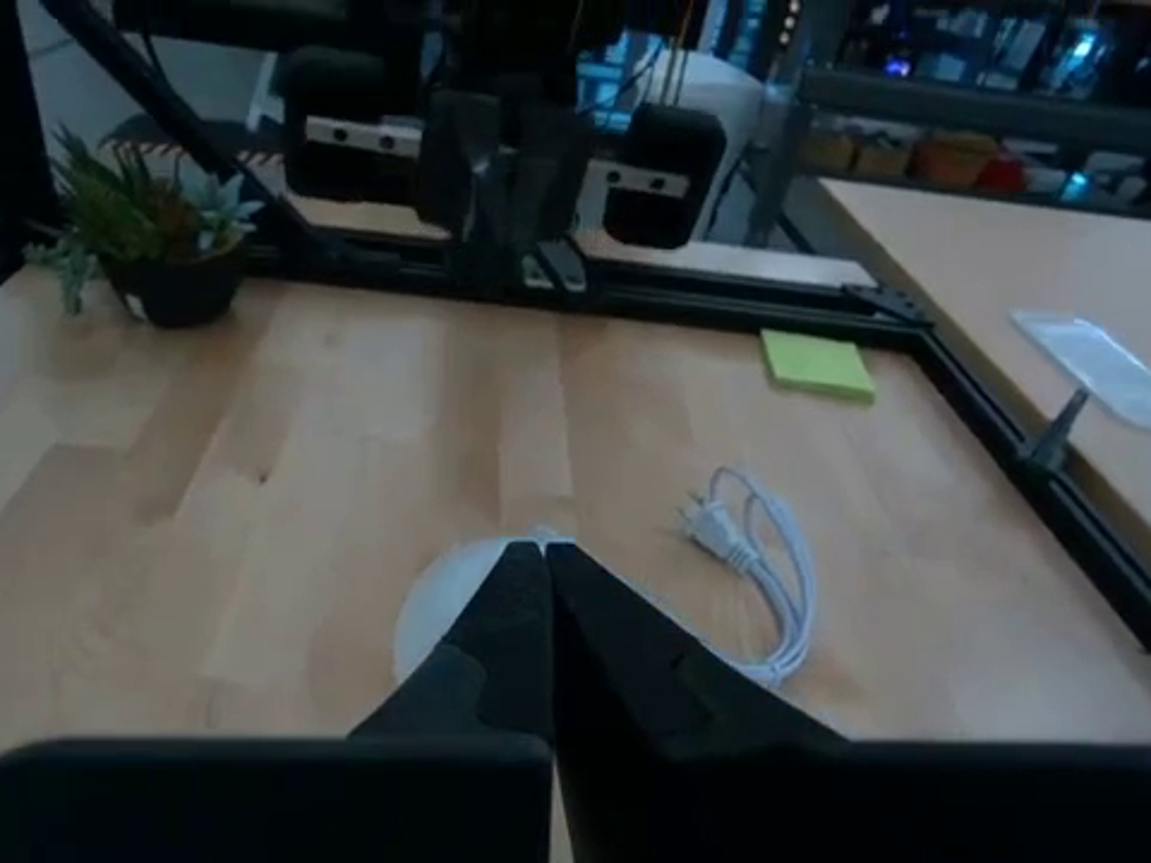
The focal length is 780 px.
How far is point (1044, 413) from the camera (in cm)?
59.9
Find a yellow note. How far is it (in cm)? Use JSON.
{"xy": [814, 363], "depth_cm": 61.1}
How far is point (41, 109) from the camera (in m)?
0.58
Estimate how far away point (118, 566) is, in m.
0.38
